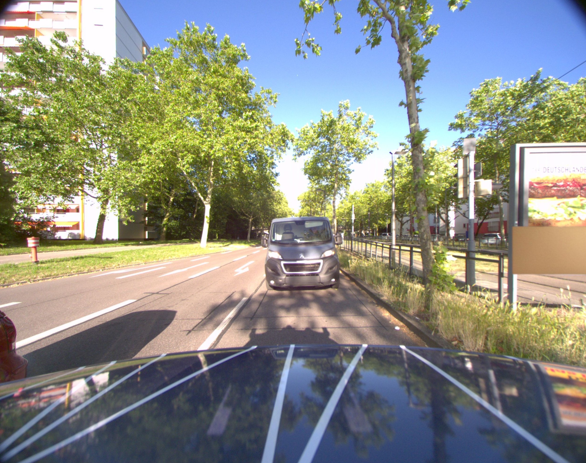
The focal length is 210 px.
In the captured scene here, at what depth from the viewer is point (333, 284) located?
17.9 ft

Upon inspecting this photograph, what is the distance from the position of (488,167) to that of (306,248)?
24185 mm

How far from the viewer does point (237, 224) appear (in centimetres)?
5561

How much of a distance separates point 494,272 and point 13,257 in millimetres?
21761

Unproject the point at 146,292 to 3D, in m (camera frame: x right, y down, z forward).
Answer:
(-4.84, 1.98, 6.93)

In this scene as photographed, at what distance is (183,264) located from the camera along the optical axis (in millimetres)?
13343

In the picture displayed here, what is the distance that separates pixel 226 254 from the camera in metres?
19.7

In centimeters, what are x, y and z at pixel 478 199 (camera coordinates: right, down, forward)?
(473, -82, 553)

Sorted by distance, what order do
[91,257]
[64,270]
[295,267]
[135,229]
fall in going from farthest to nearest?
[135,229]
[91,257]
[64,270]
[295,267]

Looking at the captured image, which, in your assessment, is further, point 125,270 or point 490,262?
point 125,270

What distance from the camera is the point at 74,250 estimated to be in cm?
1615

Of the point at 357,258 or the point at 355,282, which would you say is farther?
the point at 357,258

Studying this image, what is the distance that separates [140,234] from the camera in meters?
40.2

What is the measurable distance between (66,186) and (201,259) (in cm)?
1054

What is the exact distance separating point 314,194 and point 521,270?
93.0 ft

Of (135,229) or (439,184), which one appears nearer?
(439,184)

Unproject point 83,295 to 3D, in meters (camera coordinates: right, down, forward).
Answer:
(-6.59, 2.01, 6.62)

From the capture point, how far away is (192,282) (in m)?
8.23

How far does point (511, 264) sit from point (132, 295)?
9038 millimetres

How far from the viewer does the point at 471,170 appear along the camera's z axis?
5.52 meters

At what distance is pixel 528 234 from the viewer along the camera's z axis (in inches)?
124

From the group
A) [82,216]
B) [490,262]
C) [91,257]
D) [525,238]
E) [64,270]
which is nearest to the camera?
[525,238]

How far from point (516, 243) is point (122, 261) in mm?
16336
